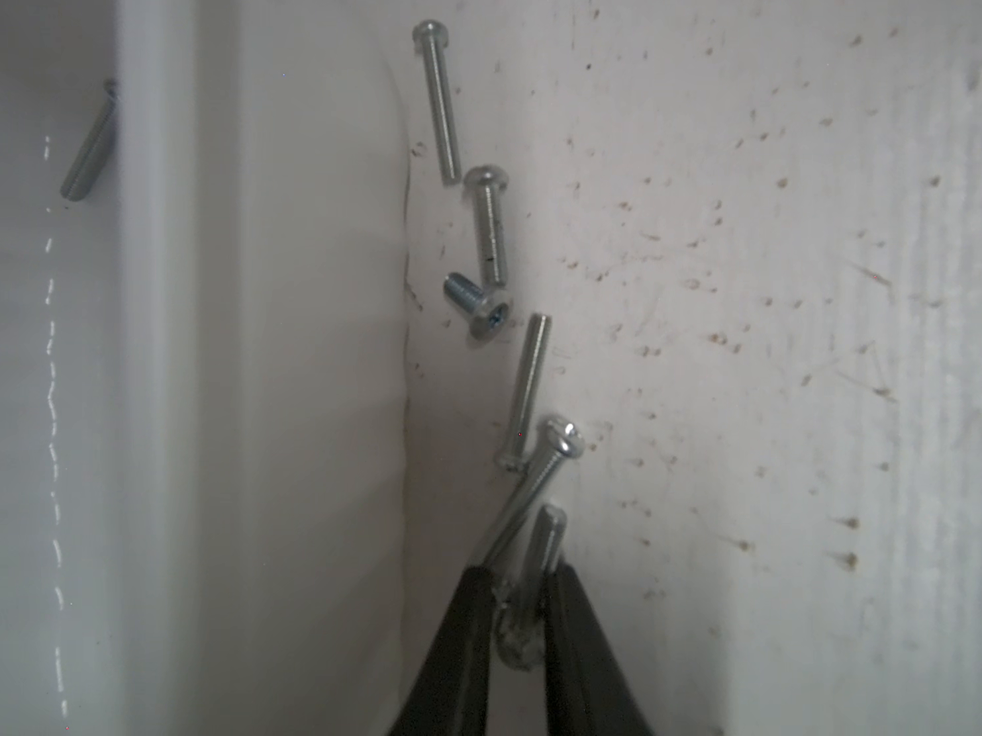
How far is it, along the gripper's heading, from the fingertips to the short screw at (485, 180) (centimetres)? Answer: 4.1 centimetres
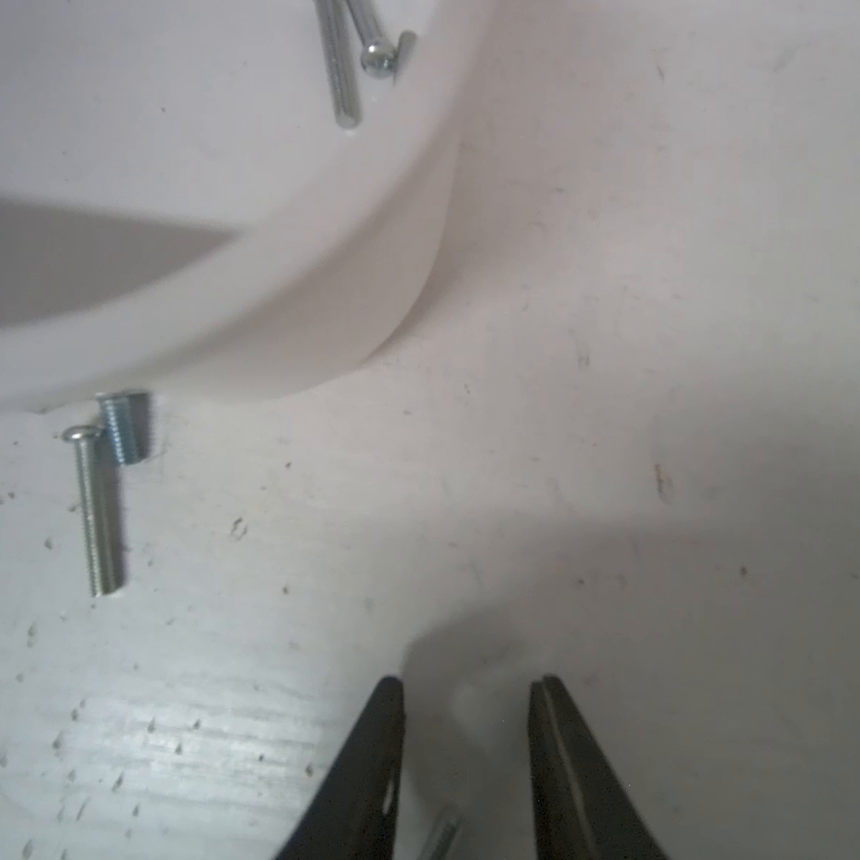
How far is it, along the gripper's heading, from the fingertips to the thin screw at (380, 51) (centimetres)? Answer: 8.0 centimetres
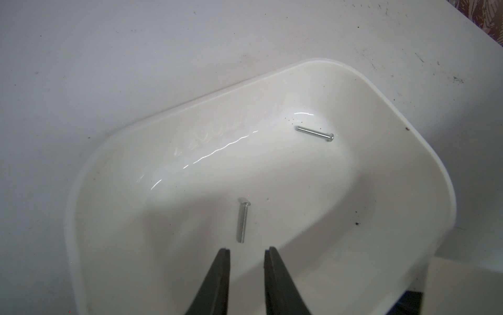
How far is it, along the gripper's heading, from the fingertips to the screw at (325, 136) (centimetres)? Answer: 13.5 centimetres
